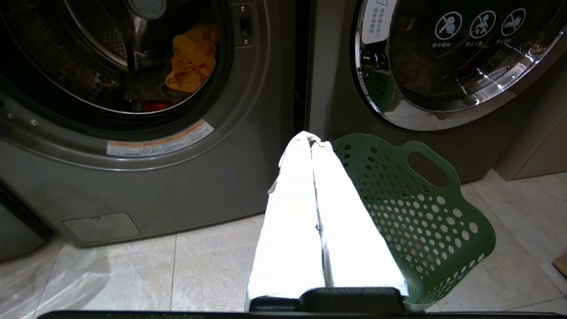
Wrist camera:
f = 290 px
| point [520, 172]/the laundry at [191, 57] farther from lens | point [520, 172] |
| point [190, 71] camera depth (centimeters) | 77.8 |
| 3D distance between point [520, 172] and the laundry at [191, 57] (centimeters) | 109.7 |
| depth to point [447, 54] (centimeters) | 59.2 |
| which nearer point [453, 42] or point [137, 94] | point [453, 42] |
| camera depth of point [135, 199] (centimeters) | 70.6 |
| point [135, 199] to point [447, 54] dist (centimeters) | 77.9 |
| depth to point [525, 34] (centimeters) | 59.8 |
